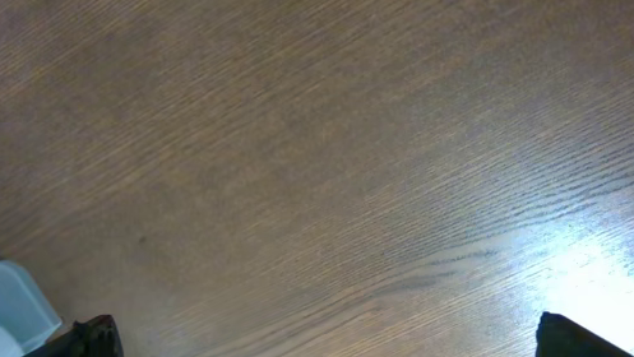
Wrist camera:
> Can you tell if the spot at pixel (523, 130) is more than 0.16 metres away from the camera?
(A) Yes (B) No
(A)
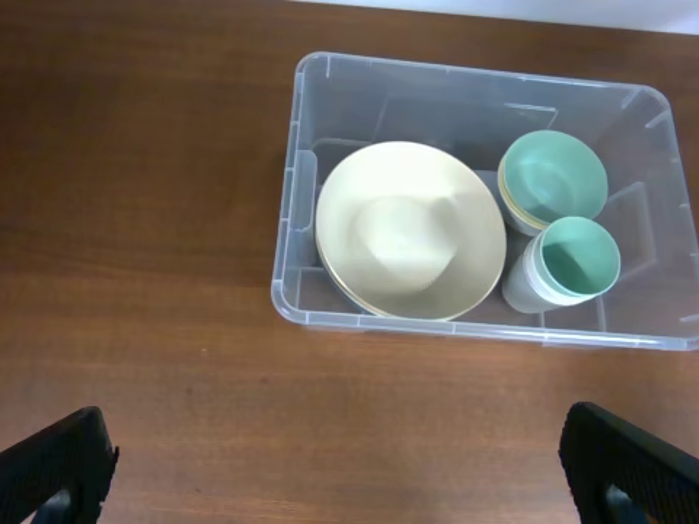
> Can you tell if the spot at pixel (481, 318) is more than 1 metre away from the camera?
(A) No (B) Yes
(A)
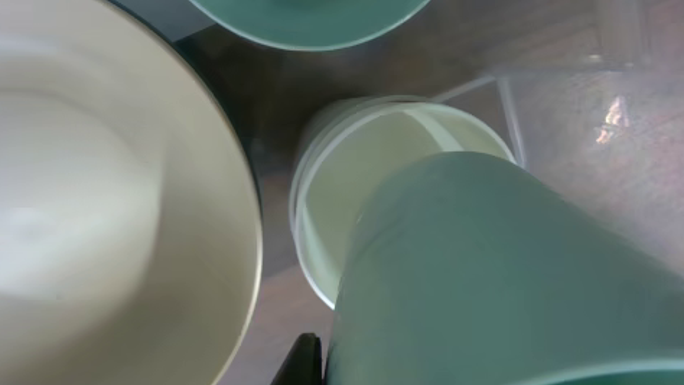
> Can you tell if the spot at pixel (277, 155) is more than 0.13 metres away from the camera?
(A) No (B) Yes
(B)
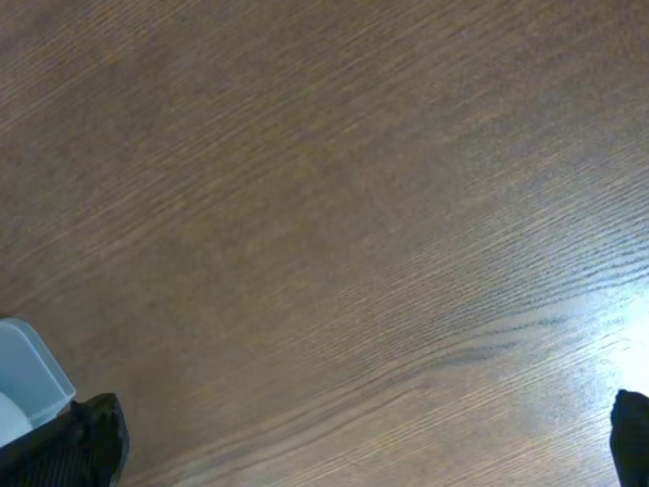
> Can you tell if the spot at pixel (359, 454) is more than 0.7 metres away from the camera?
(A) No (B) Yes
(A)
